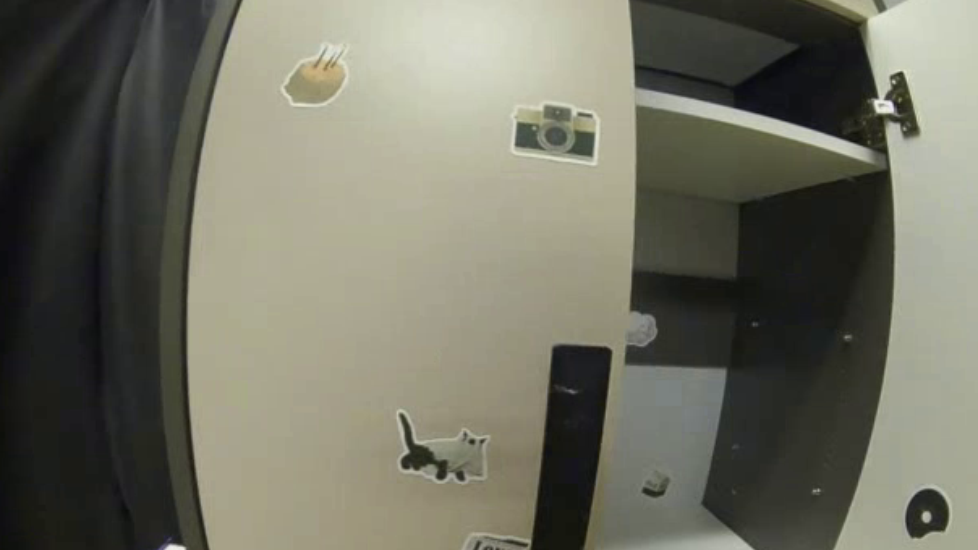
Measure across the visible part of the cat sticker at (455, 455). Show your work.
Real size ≈ 4.9 cm
Opposite edges: (402, 441), (485, 464)
Apparent size = sqrt((485 - 402)^2 + (464 - 441)^2) = 86 px
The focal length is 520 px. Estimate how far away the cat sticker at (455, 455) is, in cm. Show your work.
Depth = focal length * real size / apparent size = 520 * 4.9 / 86 = 29.6 cm
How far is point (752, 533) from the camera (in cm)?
49.9
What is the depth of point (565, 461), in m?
0.253
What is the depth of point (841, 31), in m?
0.301
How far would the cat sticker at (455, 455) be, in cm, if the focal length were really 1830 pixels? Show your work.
Depth = focal length * real size / apparent size = 1830 * 4.9 / 86 = 104.3 cm
